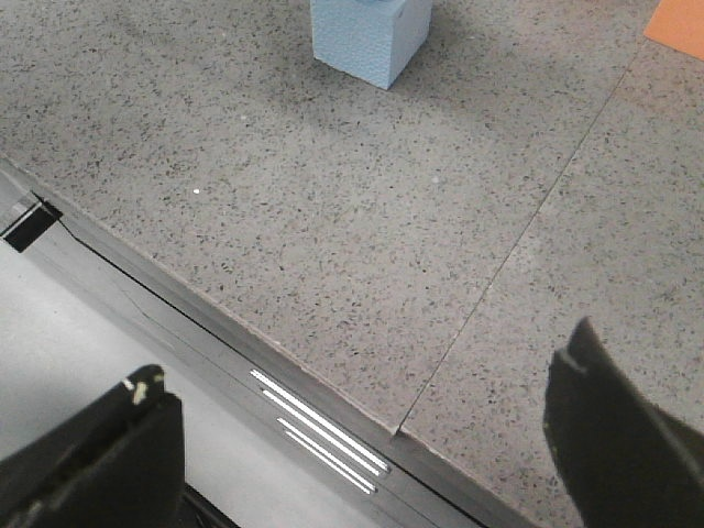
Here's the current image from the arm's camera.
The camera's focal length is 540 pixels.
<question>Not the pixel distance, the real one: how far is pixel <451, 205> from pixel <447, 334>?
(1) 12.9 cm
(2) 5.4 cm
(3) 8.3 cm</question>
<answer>3</answer>
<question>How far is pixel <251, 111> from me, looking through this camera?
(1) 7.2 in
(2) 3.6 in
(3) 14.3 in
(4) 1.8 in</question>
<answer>3</answer>
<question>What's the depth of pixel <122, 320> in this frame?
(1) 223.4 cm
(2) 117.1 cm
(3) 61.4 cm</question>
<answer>2</answer>
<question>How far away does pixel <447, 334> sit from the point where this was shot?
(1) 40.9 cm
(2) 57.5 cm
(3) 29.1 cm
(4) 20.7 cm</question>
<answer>3</answer>
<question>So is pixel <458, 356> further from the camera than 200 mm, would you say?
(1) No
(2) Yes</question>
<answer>2</answer>
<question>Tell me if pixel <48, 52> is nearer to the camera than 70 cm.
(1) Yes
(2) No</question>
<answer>1</answer>
